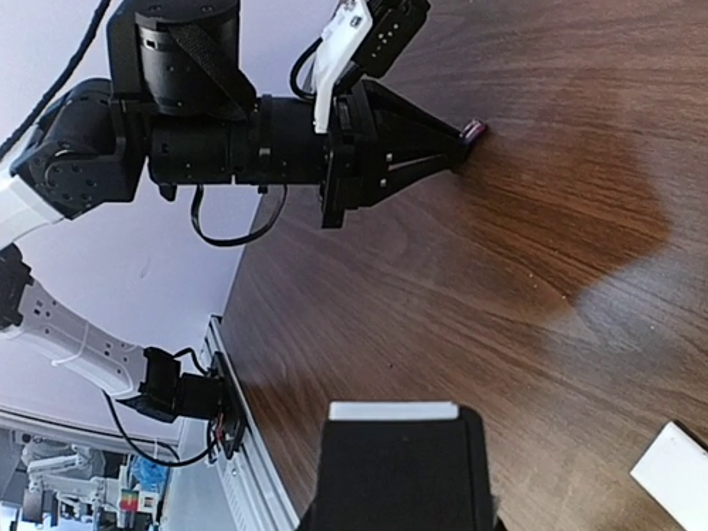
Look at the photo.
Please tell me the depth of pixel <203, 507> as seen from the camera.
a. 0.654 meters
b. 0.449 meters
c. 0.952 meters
a. 0.654 meters
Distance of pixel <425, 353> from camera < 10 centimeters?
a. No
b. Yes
a. No
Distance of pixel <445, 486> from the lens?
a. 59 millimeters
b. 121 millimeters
a. 59 millimeters
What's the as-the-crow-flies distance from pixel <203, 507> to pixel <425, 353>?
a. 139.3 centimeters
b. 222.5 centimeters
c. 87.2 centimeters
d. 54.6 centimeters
d. 54.6 centimeters
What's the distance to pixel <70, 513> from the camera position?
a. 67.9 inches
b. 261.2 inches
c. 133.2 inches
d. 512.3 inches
c. 133.2 inches
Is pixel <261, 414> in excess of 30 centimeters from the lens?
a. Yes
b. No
a. Yes
